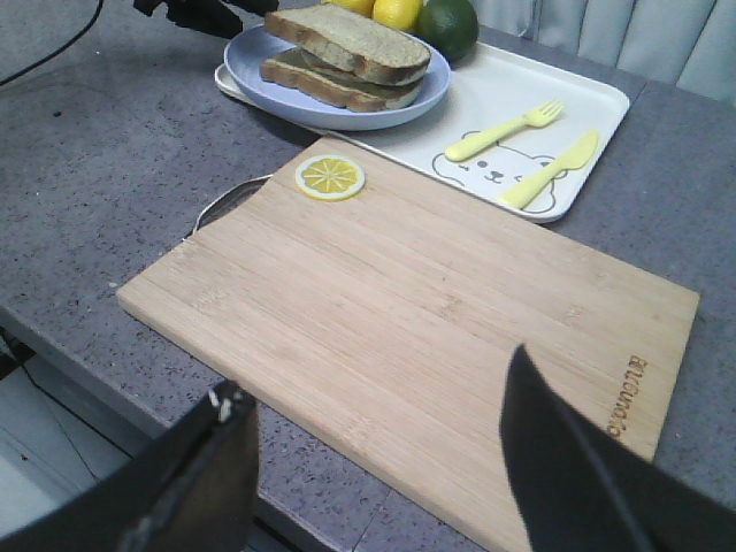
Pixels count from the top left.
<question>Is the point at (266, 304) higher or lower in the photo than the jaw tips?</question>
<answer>higher</answer>
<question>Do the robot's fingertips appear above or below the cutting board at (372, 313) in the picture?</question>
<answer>below</answer>
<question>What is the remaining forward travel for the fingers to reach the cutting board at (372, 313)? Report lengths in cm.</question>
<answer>about 24.1 centimeters</answer>
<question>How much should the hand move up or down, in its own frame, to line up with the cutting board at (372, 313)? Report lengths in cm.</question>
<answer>down: 9.2 centimeters</answer>
